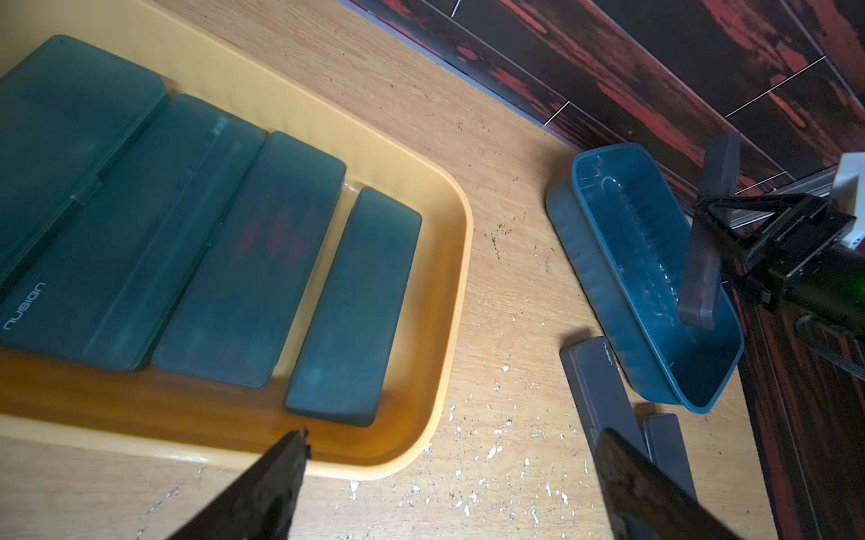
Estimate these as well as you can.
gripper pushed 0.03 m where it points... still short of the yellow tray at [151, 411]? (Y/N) Y
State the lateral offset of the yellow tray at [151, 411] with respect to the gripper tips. 0.181 m to the left
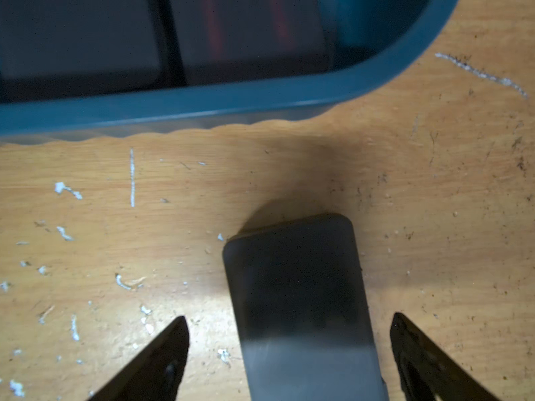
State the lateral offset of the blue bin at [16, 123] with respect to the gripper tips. 0.084 m to the left
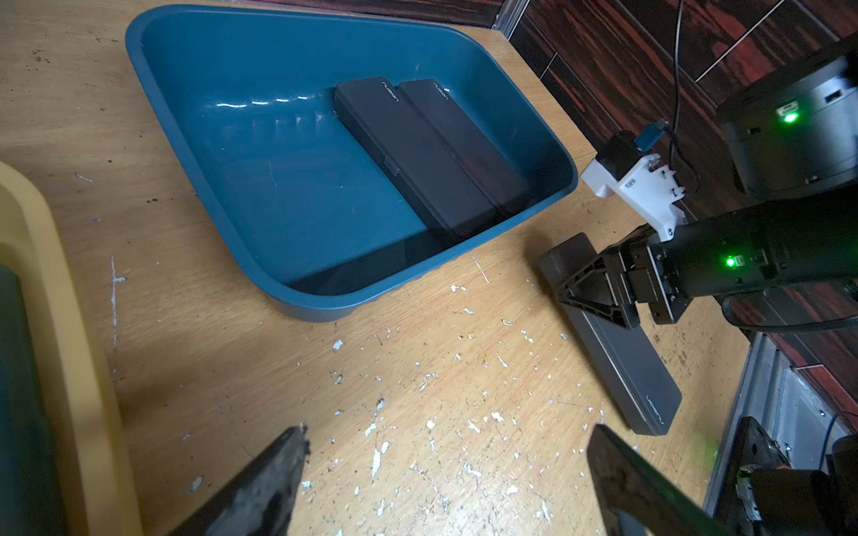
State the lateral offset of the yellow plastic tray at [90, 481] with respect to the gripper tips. 0.123 m to the left
